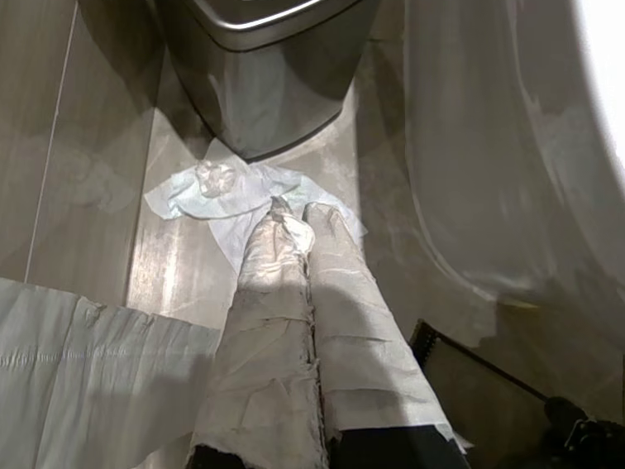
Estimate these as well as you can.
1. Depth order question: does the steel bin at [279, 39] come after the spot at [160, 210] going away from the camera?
nope
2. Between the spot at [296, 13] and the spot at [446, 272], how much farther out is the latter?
about 294 millimeters
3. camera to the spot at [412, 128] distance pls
about 726 millimeters
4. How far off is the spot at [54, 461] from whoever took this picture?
about 205 millimeters
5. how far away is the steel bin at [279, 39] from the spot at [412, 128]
about 332 millimeters
